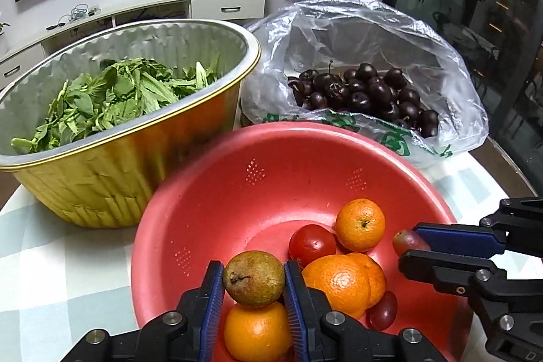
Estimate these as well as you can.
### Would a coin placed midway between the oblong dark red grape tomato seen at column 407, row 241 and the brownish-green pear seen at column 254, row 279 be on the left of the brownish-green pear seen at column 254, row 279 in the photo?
no

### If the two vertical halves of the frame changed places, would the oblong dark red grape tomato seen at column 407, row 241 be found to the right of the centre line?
no

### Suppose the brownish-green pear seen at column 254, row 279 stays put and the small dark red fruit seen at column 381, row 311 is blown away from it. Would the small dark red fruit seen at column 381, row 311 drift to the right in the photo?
yes

